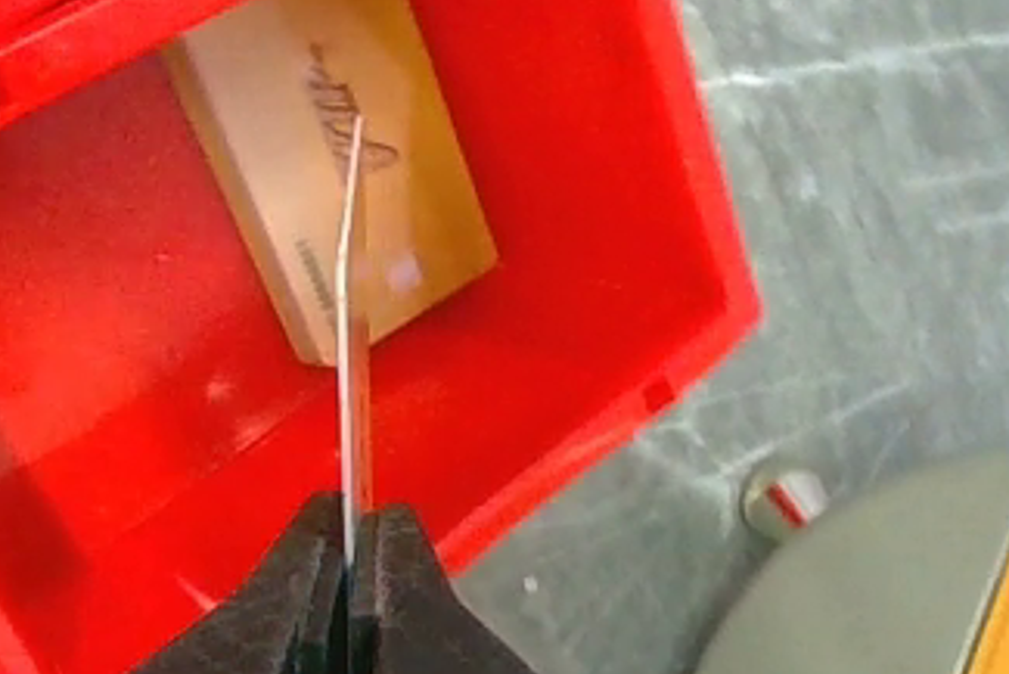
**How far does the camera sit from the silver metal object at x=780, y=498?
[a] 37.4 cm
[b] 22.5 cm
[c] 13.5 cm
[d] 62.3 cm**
a

